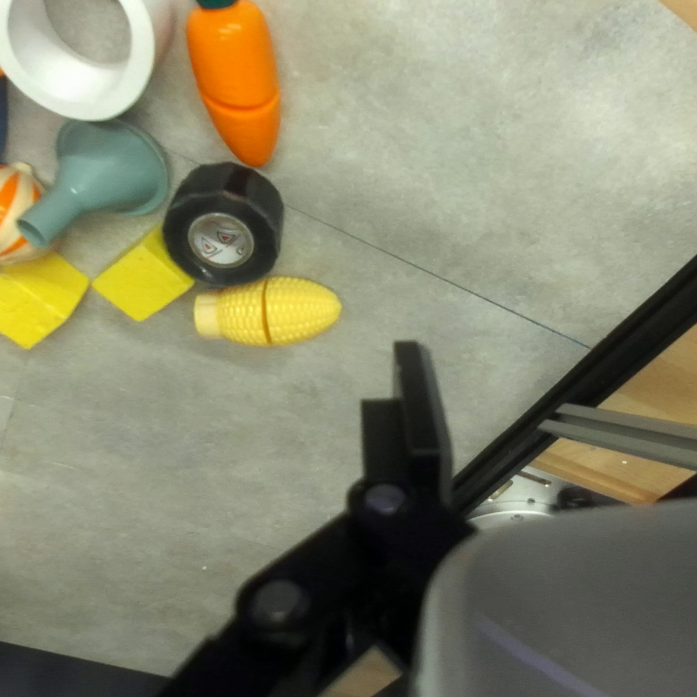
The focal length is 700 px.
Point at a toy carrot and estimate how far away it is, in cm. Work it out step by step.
Pixel: (226, 28)
Endpoints: (199, 89), (276, 73)
Size in the image = √((276 - 199)² + (89 - 73)²) = 79 px
True size ≈ 3.3 cm
Depth = focal length · true size / size in the image = 700 · 3.3 / 79 = 29.2 cm
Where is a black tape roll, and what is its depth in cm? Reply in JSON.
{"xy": [226, 212], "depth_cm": 32.4}
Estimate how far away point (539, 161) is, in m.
0.338
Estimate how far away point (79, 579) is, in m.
0.649
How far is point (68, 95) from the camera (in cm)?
28.6
